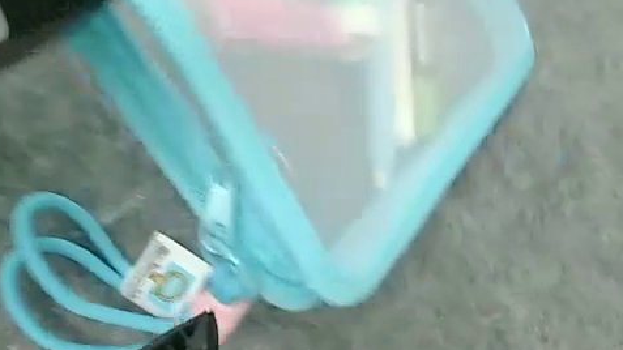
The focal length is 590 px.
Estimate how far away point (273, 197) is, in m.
0.18
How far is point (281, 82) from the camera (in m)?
0.23
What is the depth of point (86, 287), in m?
0.23
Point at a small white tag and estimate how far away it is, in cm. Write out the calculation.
Pixel: (163, 277)
Edge pixels: (146, 311), (185, 248)
Span in pixels = sqrt((185 - 146)^2 + (311 - 248)^2) = 74 px
Actual span: about 3.0 cm
Distance = focal length * actual span / span in pixels = 590 * 3.0 / 74 = 23.9 cm
